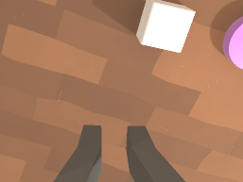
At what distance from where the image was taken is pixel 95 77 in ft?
1.266

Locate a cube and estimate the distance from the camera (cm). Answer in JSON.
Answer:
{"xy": [165, 25], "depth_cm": 31.9}

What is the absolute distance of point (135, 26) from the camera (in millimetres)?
363

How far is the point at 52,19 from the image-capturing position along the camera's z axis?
351 mm

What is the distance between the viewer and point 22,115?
40.0cm
